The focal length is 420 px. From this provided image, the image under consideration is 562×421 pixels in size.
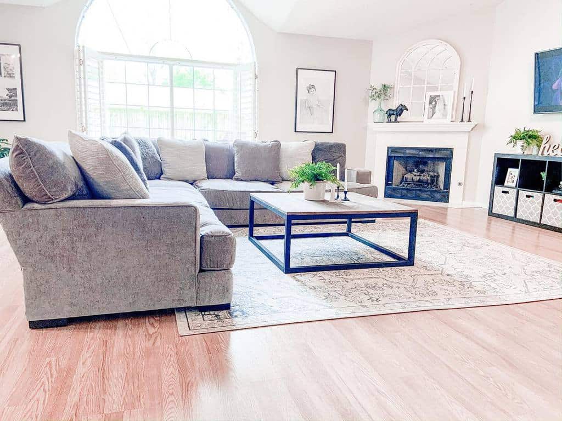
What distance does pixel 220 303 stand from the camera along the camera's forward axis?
215cm

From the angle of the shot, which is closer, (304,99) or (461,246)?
(461,246)

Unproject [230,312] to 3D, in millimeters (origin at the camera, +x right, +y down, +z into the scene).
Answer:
(-256, 519, 2160)

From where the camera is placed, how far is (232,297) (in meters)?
2.35

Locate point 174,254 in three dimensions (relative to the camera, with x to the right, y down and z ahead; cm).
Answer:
(-50, 21, 201)

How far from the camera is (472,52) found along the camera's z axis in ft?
19.0

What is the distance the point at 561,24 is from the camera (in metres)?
4.66

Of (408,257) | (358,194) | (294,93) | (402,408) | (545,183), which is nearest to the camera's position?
(402,408)

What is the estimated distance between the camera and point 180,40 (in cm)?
615

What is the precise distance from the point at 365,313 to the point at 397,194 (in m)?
4.53

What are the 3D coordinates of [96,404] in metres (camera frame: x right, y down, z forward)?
(-0.62, 0.65, 1.41)

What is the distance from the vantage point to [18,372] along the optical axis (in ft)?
5.20

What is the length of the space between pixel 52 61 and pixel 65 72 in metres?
0.18

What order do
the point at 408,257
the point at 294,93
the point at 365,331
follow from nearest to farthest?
the point at 365,331 < the point at 408,257 < the point at 294,93

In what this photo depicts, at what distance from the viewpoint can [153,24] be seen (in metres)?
6.02

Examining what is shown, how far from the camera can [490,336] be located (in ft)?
6.52

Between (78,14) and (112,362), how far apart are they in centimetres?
524

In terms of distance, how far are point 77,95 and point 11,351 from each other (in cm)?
454

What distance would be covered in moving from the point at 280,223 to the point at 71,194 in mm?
2462

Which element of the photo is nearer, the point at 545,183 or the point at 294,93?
the point at 545,183

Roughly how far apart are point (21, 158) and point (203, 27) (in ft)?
16.8

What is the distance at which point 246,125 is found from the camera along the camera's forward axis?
6375 millimetres

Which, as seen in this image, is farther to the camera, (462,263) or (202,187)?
(202,187)
